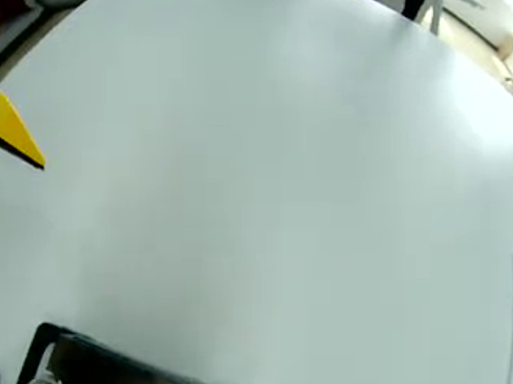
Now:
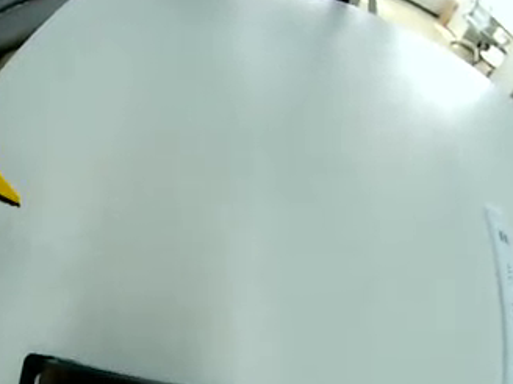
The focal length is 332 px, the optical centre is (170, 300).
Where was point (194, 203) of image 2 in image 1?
[230, 196]
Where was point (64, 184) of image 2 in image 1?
[101, 156]
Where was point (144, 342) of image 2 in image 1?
[159, 329]
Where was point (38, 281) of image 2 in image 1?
[60, 250]
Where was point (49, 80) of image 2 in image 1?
[98, 46]
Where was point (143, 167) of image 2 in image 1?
[183, 151]
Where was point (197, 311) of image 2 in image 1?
[216, 306]
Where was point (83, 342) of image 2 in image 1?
[98, 319]
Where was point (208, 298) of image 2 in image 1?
[229, 295]
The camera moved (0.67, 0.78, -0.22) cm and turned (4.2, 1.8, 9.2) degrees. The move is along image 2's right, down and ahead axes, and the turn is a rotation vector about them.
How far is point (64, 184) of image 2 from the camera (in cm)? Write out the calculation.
Same point in image 1: (101, 156)
Lens distortion: too large to triangulate
Estimated depth ≈ 23.7 cm
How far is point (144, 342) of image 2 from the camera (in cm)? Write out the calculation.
Same point in image 1: (159, 329)
Lens distortion: small
With the camera's turn undone = (159, 329) rotated by (-4.2, -1.8, -9.2) degrees = (155, 356)
Disparity in y = 356 − 342 = 14 px
Pixels from centre = 356 − 300 = 56 px
Depth = (focal length × move down − pixels from centre × move ahead) ÷ disparity = (332 × 0.78 − 56 × (-0.22)) ÷ 14 = (258.96 − (-12.32)) ÷ 14 = 271.28 ÷ 14 = 19.4 cm
